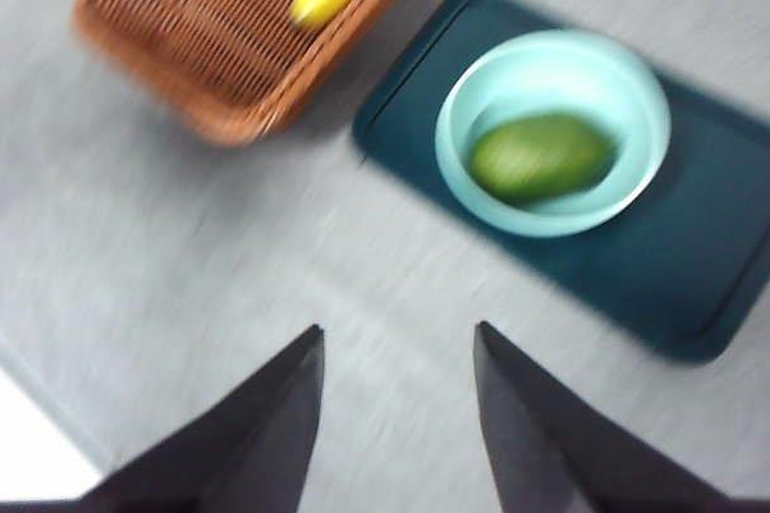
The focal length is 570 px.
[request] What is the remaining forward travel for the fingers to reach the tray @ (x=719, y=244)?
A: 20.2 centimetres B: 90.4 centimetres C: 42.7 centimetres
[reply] A
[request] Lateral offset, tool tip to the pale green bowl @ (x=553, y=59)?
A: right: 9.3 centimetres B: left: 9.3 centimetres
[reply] A
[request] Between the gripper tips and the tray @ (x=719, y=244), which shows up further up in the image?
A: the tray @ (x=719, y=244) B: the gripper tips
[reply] A
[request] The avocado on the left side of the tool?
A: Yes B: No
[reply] B
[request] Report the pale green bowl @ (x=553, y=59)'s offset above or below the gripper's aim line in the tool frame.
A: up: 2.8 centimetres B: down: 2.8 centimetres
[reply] A
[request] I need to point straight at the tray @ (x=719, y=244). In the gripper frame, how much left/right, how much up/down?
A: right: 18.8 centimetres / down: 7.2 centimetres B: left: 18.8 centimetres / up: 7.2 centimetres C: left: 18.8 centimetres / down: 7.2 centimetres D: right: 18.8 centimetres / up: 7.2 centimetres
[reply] A
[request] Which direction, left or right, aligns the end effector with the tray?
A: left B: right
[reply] B
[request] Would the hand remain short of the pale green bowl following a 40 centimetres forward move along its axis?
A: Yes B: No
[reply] B
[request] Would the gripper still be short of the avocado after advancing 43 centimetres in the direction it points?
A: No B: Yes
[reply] A
